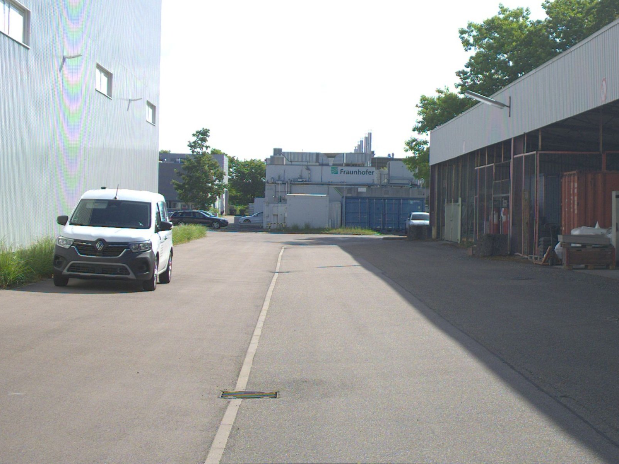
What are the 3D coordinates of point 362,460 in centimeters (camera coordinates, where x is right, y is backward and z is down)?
(33, -830, 142)

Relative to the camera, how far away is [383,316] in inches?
755

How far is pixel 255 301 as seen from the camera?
22.2 meters

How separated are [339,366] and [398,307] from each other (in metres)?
7.35

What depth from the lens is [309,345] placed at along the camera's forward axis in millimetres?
15464

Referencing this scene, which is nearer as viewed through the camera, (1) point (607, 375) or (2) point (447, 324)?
(1) point (607, 375)

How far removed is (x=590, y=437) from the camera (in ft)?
29.3

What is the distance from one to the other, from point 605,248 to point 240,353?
65.9 feet

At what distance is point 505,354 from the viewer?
13942 mm

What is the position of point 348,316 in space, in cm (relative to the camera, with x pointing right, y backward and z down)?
(57, -1932, 122)

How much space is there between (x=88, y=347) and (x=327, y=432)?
5.43 meters

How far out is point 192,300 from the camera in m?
21.8

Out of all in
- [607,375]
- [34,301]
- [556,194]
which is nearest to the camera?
[607,375]

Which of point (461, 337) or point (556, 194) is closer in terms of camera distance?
point (461, 337)

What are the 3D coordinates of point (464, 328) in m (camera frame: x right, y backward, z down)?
(1.99, -17.01, 1.24)

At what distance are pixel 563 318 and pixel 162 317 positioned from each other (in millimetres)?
5640

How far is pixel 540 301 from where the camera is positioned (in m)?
22.1

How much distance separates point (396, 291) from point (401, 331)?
314 inches

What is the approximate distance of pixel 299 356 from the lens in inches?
568

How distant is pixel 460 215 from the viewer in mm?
63399

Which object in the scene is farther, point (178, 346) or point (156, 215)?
point (156, 215)

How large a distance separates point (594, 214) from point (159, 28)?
31889 millimetres

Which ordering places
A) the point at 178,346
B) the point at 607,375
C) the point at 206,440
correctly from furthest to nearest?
the point at 178,346, the point at 607,375, the point at 206,440
